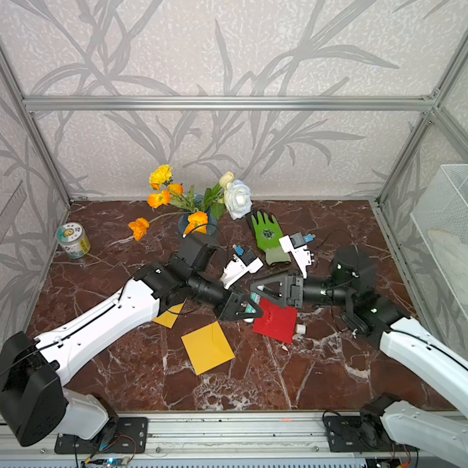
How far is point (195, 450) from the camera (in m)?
0.740
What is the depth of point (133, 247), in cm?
109.6
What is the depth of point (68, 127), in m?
1.039
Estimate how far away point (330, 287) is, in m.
0.635
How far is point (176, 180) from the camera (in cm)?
120.5
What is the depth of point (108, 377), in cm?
83.5
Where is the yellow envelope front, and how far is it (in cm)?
(208, 347), 88.6 cm
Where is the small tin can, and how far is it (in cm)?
(72, 236), 101.5 cm
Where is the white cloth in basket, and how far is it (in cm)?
(466, 273), 77.6 cm
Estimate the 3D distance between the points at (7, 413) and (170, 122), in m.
0.841
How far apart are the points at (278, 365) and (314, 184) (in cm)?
67.5
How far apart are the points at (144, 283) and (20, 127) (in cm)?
73.8
